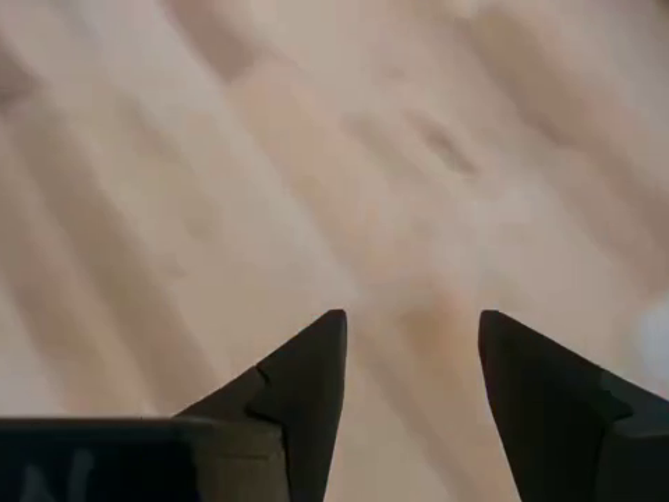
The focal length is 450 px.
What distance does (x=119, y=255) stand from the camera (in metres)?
0.276

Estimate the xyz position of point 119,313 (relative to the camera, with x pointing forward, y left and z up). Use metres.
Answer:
(0.270, 0.122, -0.036)

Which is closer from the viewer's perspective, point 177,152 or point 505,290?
point 505,290

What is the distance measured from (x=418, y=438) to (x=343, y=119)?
17.4cm

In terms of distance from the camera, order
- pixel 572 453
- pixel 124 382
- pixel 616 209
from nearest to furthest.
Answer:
pixel 572 453 < pixel 616 209 < pixel 124 382

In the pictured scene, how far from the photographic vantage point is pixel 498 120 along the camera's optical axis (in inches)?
9.28

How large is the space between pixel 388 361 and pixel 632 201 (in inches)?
5.78

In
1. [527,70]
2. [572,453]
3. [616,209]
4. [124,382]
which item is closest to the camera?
[572,453]

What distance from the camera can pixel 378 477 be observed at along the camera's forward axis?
8.79 inches

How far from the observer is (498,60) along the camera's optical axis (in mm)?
240

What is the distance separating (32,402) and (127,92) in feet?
0.627

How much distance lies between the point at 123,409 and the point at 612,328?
0.857 ft

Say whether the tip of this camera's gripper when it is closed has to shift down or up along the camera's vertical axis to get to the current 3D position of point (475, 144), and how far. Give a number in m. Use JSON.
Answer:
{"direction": "up", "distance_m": 0.076}

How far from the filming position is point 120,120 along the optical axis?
11.40 inches

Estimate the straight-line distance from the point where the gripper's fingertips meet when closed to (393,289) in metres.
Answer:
0.128

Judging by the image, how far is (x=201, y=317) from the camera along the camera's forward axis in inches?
10.15

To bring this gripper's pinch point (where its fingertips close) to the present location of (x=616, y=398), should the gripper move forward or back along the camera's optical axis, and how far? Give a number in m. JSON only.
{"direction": "back", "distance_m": 0.047}

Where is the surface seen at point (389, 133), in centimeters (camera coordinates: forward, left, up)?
(24.9, -3.1, 6.5)

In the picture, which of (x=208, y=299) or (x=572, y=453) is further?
(x=208, y=299)

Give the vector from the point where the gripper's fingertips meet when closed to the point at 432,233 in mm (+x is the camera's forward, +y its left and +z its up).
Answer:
(128, -32, 28)

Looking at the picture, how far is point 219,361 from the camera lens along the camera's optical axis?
252mm

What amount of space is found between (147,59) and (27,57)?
87 mm

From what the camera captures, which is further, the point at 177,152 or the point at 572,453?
the point at 177,152

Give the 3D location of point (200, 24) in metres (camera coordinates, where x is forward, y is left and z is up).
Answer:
(0.288, 0.082, 0.140)

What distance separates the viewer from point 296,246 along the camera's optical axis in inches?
9.90

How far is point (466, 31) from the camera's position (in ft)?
0.811

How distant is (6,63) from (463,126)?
300 mm
